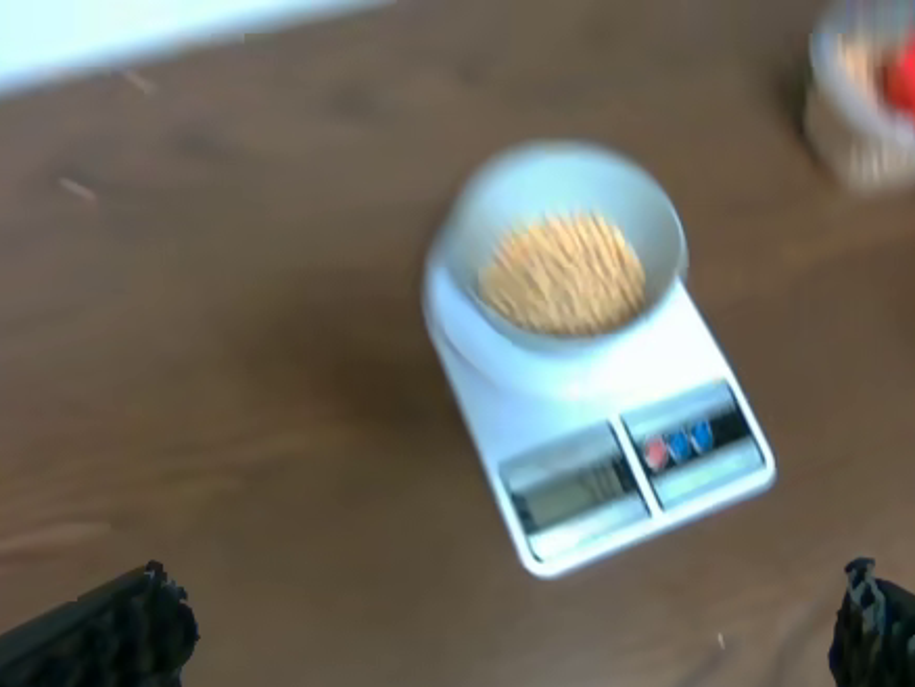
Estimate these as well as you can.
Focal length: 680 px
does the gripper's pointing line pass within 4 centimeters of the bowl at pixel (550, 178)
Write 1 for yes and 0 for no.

1

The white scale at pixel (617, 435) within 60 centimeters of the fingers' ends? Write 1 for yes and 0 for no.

1

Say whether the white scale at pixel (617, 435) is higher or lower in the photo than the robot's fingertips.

higher

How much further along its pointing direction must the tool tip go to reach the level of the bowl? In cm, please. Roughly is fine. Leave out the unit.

32

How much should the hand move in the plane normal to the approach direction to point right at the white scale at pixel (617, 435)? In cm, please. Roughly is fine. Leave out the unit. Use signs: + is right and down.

[5, 12]

